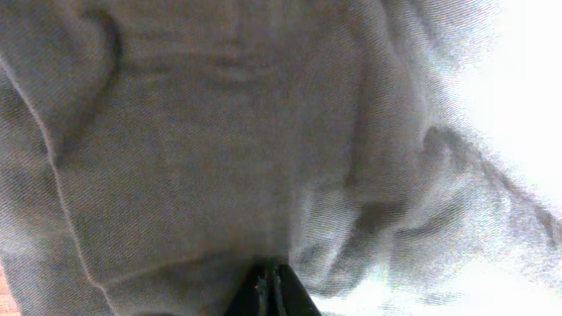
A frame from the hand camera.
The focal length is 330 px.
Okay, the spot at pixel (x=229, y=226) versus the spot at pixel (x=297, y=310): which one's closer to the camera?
The spot at pixel (x=297, y=310).
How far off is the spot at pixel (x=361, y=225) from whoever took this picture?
9.5 cm.
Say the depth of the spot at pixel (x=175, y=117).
7.9 cm.
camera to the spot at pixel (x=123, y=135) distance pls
7.8 cm.
